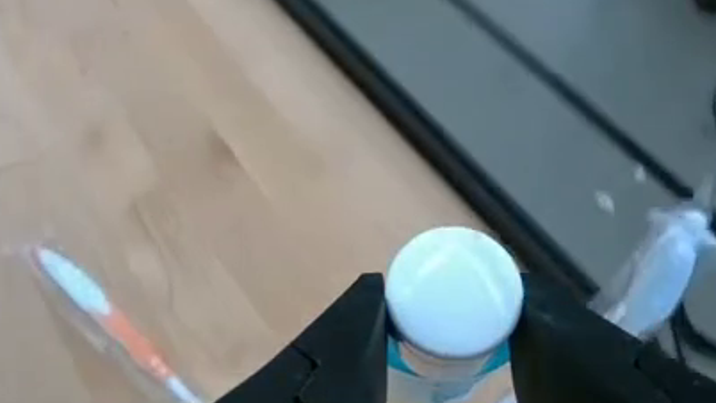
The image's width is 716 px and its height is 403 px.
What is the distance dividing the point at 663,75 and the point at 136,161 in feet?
6.345

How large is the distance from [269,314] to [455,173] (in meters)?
0.159

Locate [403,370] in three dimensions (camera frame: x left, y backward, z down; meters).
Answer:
(-0.008, -0.105, 0.031)

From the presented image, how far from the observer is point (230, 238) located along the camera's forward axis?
36.5cm

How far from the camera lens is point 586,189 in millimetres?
1547

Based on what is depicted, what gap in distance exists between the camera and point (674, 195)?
1569 mm

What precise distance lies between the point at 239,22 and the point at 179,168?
158 millimetres

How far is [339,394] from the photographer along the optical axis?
62 mm

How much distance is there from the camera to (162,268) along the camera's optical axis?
35.0 cm

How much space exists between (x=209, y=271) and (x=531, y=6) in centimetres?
194.2

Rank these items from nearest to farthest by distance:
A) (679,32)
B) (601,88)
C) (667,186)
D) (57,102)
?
(57,102) → (667,186) → (601,88) → (679,32)

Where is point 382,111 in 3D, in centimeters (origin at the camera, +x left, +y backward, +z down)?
(-1.9, -43.7, -6.8)

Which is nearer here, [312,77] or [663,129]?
[312,77]

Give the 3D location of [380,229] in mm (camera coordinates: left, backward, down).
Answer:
(-15, -381, 18)

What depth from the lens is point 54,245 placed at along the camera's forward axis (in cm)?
35.0

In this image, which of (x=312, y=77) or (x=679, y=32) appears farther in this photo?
(x=679, y=32)

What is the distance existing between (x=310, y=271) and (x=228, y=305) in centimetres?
5.2

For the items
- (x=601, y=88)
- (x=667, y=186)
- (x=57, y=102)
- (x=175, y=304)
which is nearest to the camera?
(x=175, y=304)

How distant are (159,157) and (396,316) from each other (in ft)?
1.110

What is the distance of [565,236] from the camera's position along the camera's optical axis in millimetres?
1449

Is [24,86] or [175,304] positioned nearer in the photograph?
[175,304]

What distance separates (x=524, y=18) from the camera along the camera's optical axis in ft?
6.401

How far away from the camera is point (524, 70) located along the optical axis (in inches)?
70.88
